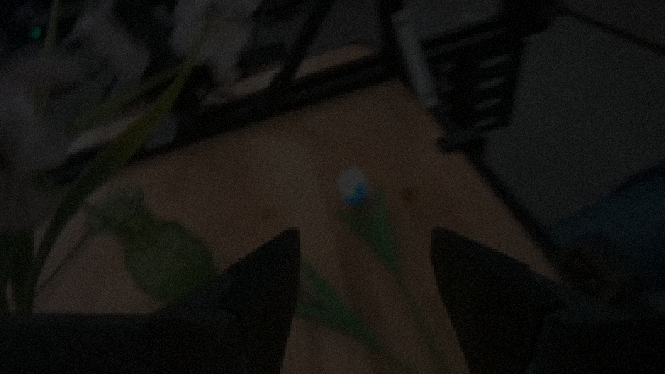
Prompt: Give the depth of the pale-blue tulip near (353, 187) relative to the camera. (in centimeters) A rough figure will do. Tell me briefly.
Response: Approximately 38 centimetres.

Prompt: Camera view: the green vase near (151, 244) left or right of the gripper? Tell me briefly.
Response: Confirmed: left.

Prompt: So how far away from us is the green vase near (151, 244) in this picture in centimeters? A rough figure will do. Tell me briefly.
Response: About 31 centimetres.

